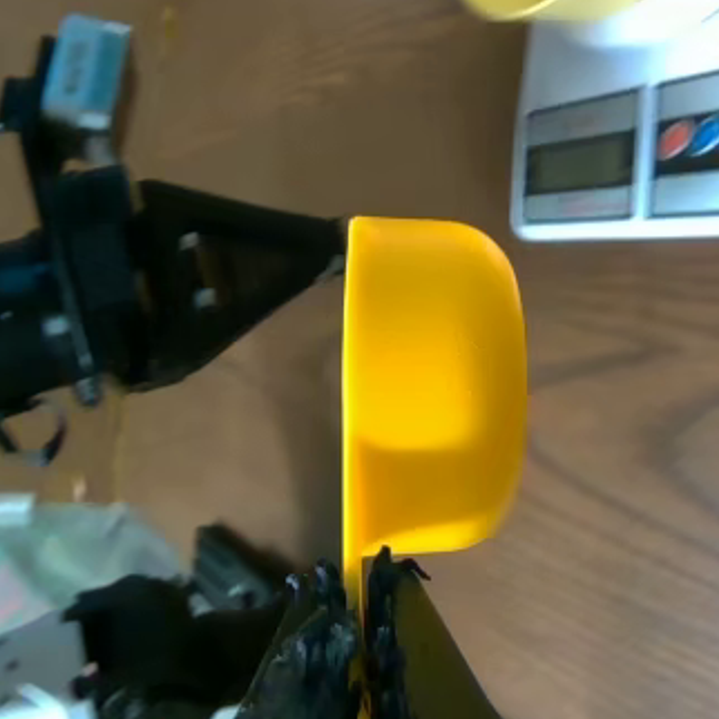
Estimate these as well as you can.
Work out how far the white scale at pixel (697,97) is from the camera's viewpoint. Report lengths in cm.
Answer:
28.4 centimeters
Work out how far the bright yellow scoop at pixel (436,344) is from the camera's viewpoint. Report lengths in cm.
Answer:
10.1 centimeters
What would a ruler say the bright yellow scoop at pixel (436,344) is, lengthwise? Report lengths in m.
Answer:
0.048 meters
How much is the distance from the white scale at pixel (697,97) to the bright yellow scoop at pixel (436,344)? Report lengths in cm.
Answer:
24.6 centimeters
